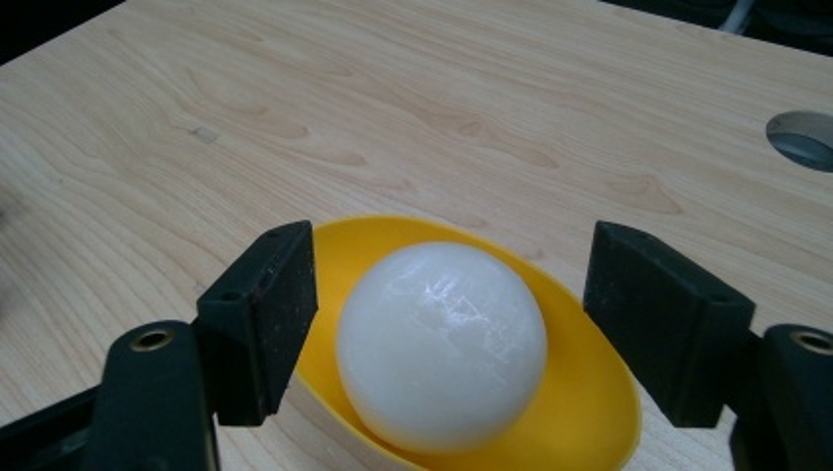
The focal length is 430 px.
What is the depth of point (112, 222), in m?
0.250
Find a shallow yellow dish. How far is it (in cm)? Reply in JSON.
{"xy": [574, 432], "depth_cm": 13.0}
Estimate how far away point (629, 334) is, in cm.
8.7
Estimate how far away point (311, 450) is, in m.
0.170
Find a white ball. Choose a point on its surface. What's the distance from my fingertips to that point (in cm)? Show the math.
Where the fingertips would meet: at (449, 260), depth ≈ 11.2 cm
White ball: at (441, 348), depth ≈ 12.2 cm
Ahead = object depth - fingertip depth = 12.2 - 11.2 = 1.0 cm
Right of the fingertips ≈ -0.2 cm
Down from the fingertips ≈ 2.6 cm
Distance = sqrt(ahead^2 + right^2 + down^2) = sqrt(1.0^2 + (-0.2)^2 + 2.6^2) = 2.8 cm
